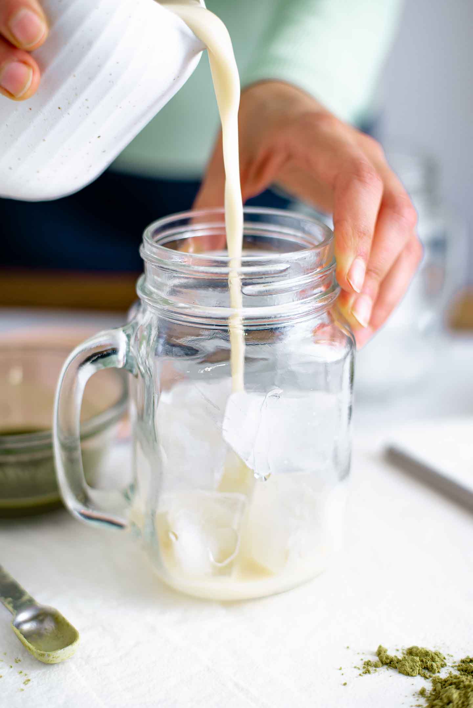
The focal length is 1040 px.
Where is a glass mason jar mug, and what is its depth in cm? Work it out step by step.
Position in the image: (213, 435)
Opposite edges: (213, 596), (250, 208)
Apparent size = sqrt((250 - 213)^2 + (596 - 208)^2) = 390 px
Real size: about 14.1 cm
Depth = focal length * real size / apparent size = 1040 * 14.1 / 390 = 37.6 cm
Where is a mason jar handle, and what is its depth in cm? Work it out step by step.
Position in the image: (70, 427)
Opposite edges: (83, 520), (93, 336)
Apparent size = sqrt((93 - 83)^2 + (520 - 336)^2) = 184 px
Real size: about 6.7 cm
Depth = focal length * real size / apparent size = 1040 * 6.7 / 184 = 37.9 cm
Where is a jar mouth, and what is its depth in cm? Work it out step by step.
Position in the image: (260, 269)
Opposite edges: (144, 267), (334, 265)
Apparent size = sqrt((334 - 144)^2 + (267 - 265)^2) = 190 px
Real size: about 6.7 cm
Depth = focal length * real size / apparent size = 1040 * 6.7 / 190 = 36.7 cm
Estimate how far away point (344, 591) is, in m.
0.388
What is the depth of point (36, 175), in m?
0.348
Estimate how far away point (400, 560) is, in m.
0.405
